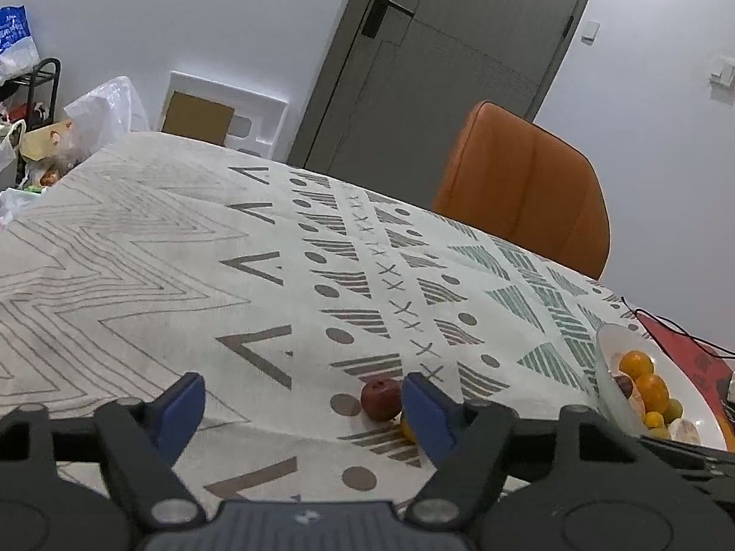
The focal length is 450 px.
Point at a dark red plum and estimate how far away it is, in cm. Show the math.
Position in the image: (381, 398)
Opposite edges: (380, 377), (380, 422)
Size in pixels = 422 - 377 = 45 px
Real size ≈ 2.4 cm
Depth = focal length × real size / size in pixels = 450 × 2.4 / 45 = 24.0 cm
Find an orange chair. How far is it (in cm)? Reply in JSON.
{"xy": [521, 187], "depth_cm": 78.4}
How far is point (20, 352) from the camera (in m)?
0.18
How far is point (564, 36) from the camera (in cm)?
138.9
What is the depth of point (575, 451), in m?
0.07
